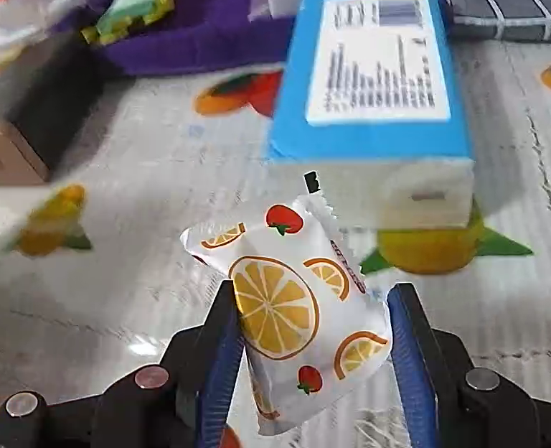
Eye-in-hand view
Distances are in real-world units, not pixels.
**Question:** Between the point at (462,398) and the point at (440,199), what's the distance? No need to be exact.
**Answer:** ~133 mm

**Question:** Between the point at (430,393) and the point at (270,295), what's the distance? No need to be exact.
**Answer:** ~55 mm

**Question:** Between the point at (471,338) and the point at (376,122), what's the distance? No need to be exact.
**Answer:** ~103 mm

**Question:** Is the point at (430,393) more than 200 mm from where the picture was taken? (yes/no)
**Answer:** no

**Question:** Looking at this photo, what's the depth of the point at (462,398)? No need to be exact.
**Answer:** ~71 mm

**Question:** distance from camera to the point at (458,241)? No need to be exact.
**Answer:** ~202 mm

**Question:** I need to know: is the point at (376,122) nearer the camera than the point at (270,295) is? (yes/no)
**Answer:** no

